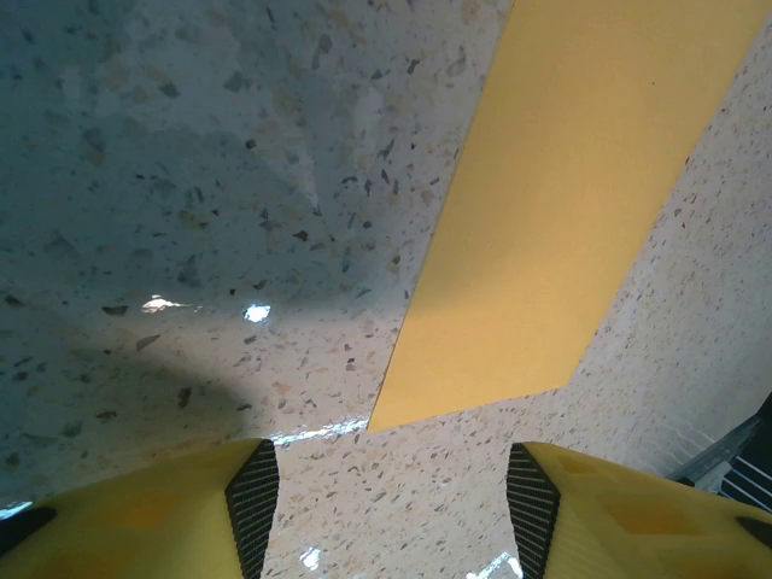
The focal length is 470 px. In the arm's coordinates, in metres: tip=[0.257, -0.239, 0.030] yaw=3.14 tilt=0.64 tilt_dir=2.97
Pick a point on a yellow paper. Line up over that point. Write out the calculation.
Yellow paper: at (604, 91)
Going straight down, the gripper lands at: (338, 398)
Gap right in the image ≈ 0.077 m
Gap up in the image ≈ 0.058 m
Image right, in the arm's axes = (cos(yaw), sin(yaw)) = (cos(3.14), sin(3.14)) = (-1.000, 0.002)
Image up, in the arm's axes = (-sin(yaw), cos(yaw)) = (-0.002, -1.000)
Move = gap right × image right + gap up × image up = 0.077 × (-1.000, 0.002) + 0.058 × (-0.002, -1.000) = (-0.077, -0.058) m
Goal = tip + move = (0.257, -0.239) + (-0.077, -0.058) = (0.180, -0.297) m
Length of the move = √((-0.077)² + (-0.058)²) = 0.096 m
Lined up before moving (within 0.02 m)? 0.096 ≥ 0.02, so no
